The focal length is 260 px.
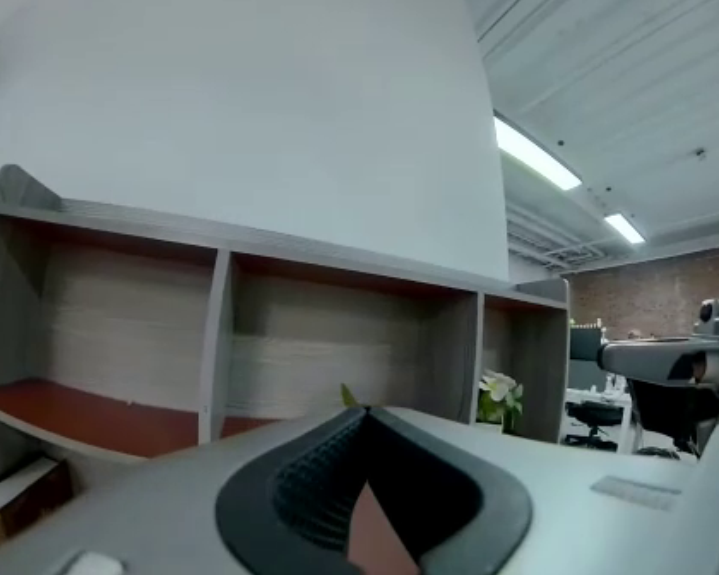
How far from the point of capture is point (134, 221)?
282 mm

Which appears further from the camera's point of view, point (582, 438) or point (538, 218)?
point (538, 218)

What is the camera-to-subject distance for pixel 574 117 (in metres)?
1.457

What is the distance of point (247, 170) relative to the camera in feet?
1.194

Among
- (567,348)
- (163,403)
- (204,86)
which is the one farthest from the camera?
(567,348)

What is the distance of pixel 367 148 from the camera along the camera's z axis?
0.443m

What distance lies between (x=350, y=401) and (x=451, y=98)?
2.369 ft

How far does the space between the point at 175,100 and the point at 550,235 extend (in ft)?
14.703

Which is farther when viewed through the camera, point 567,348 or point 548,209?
point 548,209

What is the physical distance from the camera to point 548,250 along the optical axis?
154.19 inches

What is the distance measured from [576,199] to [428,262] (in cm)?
304.2

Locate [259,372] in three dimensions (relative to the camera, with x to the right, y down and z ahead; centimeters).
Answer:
(-14.0, 11.9, 33.9)

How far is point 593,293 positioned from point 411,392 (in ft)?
18.295

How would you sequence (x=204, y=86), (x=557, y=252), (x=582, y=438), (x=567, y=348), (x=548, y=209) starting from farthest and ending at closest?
1. (x=557, y=252)
2. (x=548, y=209)
3. (x=582, y=438)
4. (x=567, y=348)
5. (x=204, y=86)

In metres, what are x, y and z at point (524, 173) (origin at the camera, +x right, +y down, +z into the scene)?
(1.722, -1.191, 2.294)

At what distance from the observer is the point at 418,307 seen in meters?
0.441

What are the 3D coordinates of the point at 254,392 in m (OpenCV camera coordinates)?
(-0.147, 0.147, 0.333)

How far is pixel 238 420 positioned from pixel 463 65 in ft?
3.366

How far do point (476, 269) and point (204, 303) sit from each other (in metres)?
0.494

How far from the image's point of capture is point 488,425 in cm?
35.2

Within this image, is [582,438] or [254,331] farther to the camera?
[582,438]

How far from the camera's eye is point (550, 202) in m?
2.723

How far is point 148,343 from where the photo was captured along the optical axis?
28.8 cm
